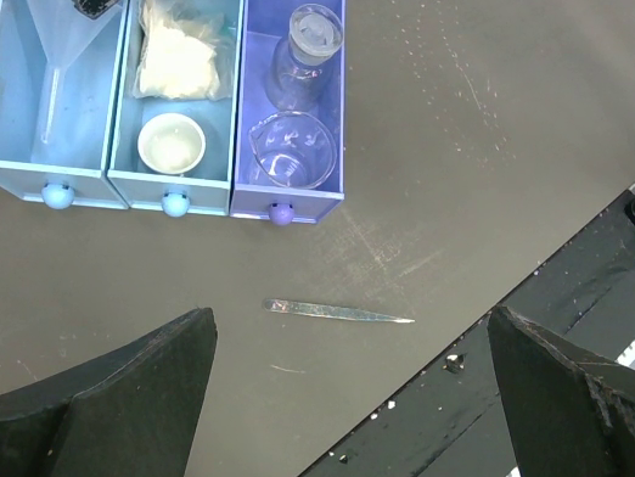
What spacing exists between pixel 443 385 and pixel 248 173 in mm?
238

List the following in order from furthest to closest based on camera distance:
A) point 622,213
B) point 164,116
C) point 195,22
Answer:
point 622,213 → point 195,22 → point 164,116

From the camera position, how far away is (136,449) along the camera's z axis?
9.8cm

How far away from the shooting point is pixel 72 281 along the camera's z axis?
352mm

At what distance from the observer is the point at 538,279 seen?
0.433 m

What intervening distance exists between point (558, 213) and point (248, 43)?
0.331 metres

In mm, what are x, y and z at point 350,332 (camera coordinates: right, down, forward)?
(28, 78, 388)

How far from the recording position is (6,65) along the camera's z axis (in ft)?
1.055

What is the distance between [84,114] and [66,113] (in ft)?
0.041

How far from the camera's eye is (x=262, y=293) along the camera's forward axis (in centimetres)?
37.9

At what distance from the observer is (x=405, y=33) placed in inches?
17.95

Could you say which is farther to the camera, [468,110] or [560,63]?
[560,63]

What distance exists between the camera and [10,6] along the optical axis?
322mm

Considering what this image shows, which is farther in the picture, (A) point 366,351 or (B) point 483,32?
(B) point 483,32

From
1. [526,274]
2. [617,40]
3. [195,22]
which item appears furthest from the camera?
[617,40]

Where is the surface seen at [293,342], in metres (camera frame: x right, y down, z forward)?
(-0.019, 0.083, 0.377)

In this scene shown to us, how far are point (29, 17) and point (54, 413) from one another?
36.6 centimetres

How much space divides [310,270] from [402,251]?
0.272 ft

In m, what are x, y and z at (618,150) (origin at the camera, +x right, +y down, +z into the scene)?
(0.320, -0.094, 0.486)

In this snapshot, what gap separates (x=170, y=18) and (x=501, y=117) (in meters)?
0.309

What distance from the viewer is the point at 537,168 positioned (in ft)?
1.505

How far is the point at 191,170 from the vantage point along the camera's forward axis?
0.380 metres
